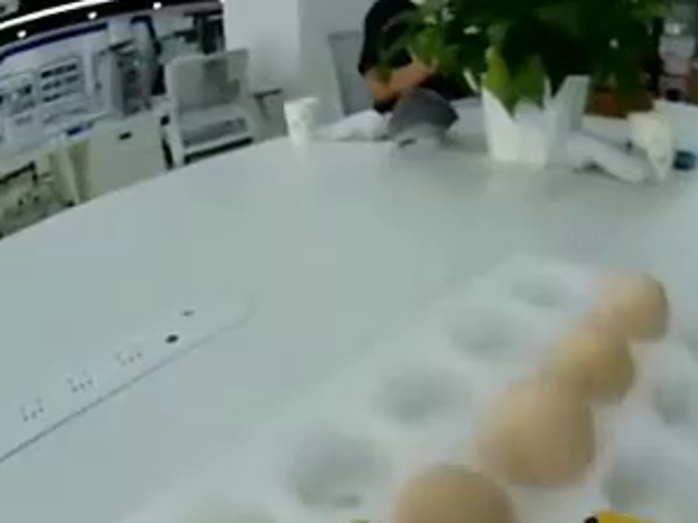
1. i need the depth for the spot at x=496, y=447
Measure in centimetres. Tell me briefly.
The spot at x=496, y=447 is at a depth of 15.3 cm.
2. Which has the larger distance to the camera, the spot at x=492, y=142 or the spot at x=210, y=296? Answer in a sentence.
In terms of distance to the camera, between the spot at x=492, y=142 and the spot at x=210, y=296 the larger belongs to the spot at x=492, y=142.
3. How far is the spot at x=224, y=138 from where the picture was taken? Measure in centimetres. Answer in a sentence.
From the viewpoint of this photo, the spot at x=224, y=138 is 260.0 cm away.
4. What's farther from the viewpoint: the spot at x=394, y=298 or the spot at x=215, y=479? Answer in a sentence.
Of the spot at x=394, y=298 and the spot at x=215, y=479, the camera is farther from the spot at x=394, y=298.
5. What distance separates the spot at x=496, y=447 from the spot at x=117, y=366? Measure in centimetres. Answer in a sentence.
The segment joining the spot at x=496, y=447 and the spot at x=117, y=366 has a length of 25.8 cm.
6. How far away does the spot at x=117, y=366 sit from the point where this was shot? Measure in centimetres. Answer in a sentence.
In camera coordinates, the spot at x=117, y=366 has a depth of 30.5 cm.
